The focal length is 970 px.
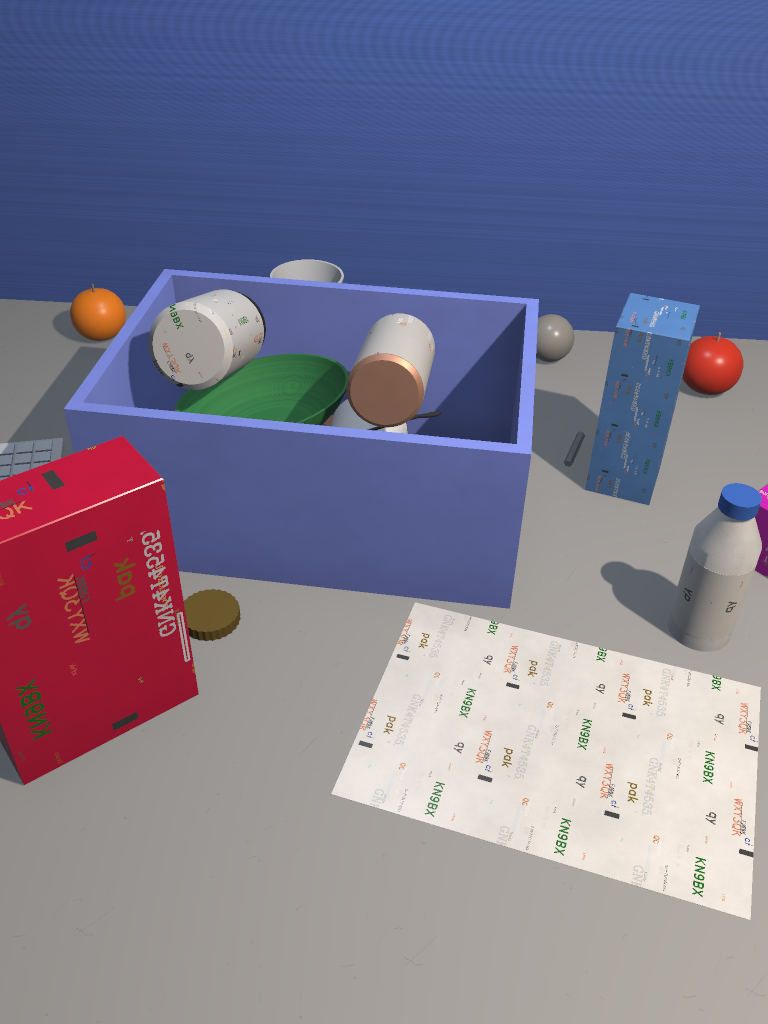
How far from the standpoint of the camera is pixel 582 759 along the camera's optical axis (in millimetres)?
740

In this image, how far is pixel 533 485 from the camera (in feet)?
3.282

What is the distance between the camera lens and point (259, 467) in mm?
802

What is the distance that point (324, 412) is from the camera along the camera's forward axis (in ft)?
2.804

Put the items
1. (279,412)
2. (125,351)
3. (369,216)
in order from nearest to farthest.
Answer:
(125,351), (279,412), (369,216)

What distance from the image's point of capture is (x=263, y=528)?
84.5 cm

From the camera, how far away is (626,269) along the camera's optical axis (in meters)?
1.486

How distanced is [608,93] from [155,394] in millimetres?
787

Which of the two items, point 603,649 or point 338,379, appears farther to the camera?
point 338,379

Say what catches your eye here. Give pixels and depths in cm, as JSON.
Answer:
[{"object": "cap", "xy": [211, 614], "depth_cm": 83.6}, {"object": "jar", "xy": [206, 338], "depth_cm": 84.1}]

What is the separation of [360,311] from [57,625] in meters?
0.469

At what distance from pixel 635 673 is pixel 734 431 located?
1.304 ft

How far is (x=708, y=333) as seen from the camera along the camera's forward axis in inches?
60.74

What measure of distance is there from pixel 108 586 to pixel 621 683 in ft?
1.366

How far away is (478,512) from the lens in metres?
0.799

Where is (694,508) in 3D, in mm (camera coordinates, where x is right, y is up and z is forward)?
(312, 4, 975)

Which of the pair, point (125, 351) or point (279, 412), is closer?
point (125, 351)

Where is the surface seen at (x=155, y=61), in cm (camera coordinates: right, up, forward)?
(-31.8, 62.6, 135.0)
